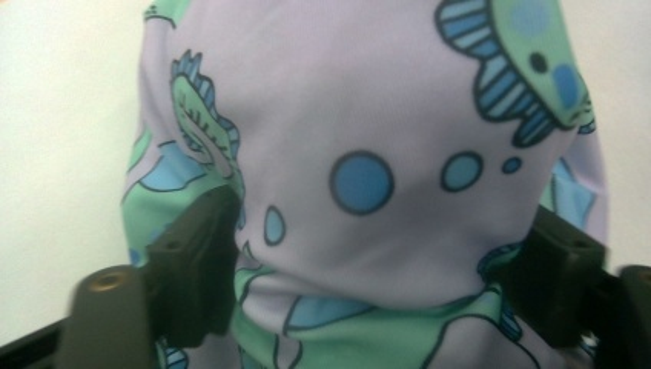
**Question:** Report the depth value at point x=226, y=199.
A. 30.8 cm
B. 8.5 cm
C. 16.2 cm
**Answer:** B. 8.5 cm

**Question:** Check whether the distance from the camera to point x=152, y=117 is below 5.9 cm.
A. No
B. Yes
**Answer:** A. No

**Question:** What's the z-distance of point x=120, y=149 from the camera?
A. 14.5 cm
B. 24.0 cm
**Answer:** A. 14.5 cm

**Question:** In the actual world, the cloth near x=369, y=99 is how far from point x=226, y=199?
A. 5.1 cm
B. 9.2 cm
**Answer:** A. 5.1 cm

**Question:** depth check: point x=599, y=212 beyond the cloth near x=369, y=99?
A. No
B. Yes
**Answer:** B. Yes

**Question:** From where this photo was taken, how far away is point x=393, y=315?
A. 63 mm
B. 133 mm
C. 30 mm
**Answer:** A. 63 mm

